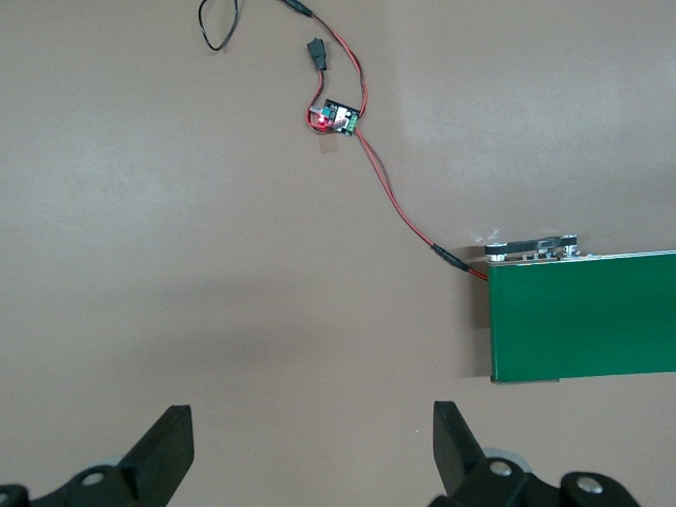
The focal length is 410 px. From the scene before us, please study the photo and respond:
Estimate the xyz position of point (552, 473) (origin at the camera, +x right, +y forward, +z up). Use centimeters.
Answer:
(31.4, 60.1, -32.0)

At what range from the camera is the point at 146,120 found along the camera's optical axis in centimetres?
56.7

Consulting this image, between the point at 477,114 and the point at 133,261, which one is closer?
the point at 477,114

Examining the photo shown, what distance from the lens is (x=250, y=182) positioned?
57.0 cm

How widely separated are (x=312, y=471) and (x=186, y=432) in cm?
54.7

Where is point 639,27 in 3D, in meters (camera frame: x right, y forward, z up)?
(0.377, 0.515, 0.291)

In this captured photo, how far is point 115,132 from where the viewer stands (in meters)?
0.572

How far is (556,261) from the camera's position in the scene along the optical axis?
49.3cm

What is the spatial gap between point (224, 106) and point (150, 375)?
41.2cm

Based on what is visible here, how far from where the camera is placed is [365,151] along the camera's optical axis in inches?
21.87

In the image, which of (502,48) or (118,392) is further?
(118,392)

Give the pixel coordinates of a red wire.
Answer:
(391, 194)

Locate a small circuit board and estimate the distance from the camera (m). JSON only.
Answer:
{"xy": [339, 118], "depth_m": 0.540}

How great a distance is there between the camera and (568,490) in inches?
3.77

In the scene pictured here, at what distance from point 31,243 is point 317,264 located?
42.7 centimetres

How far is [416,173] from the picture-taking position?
55.6 cm

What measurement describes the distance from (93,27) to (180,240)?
0.309 metres

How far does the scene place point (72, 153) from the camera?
58.0 centimetres
